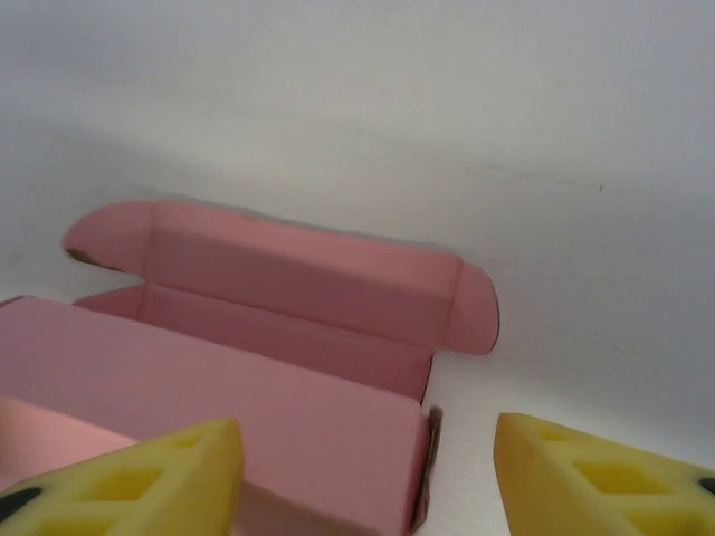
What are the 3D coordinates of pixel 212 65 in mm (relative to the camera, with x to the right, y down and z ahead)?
(-75, -104, 222)

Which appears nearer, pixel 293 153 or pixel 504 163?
pixel 504 163

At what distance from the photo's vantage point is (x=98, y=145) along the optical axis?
0.740 ft

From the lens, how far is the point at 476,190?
18.3 centimetres

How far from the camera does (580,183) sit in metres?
0.175

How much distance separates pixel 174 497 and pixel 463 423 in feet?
0.410

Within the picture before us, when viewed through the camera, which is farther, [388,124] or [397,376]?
[388,124]

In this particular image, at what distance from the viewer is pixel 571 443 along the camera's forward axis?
75mm

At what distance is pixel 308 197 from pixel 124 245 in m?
0.093

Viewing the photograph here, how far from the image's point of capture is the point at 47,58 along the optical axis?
0.803 feet

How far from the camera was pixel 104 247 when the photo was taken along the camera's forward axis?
0.691 ft

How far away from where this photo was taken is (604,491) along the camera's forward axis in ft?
0.239

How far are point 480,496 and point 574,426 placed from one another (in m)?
0.043

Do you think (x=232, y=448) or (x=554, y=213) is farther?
(x=554, y=213)

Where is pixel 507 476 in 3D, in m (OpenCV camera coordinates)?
(0.030, 0.042, 0.087)

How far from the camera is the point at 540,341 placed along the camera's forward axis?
167mm

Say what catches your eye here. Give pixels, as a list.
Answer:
- paper box (280, 424)

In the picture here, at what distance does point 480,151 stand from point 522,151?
1.7cm
